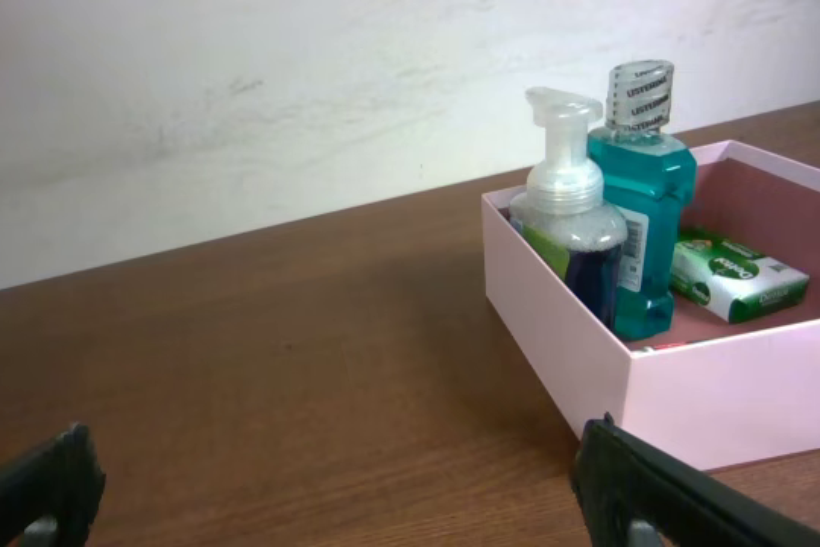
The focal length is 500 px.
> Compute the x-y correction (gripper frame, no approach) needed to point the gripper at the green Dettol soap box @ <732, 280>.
Right 262 millimetres and down 75 millimetres.
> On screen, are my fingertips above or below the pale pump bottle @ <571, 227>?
Below.
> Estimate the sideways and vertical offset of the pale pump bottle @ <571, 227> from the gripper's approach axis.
Right 133 millimetres and down 27 millimetres.
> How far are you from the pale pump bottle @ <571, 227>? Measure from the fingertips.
239 millimetres.
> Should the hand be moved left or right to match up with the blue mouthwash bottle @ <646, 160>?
Right.
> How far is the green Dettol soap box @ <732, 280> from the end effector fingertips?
352 millimetres.
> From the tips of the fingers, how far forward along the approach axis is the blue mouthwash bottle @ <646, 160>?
208 millimetres.
